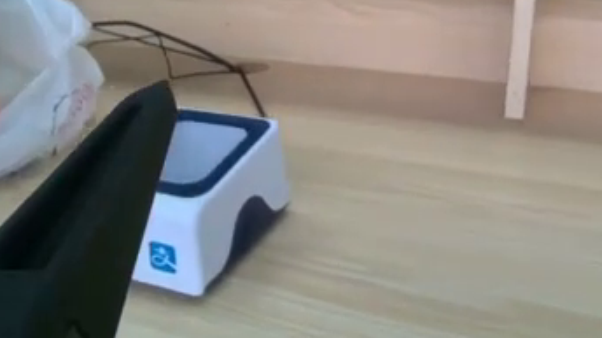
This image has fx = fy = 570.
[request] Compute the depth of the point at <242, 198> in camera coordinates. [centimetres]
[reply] 37.0cm.
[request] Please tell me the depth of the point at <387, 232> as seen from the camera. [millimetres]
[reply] 396mm.
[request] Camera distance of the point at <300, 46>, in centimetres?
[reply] 72.6cm.
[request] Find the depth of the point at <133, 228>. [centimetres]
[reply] 10.3cm.
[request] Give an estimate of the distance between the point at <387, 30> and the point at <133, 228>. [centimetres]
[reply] 60.0cm.
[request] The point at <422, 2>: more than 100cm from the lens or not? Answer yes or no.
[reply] No.
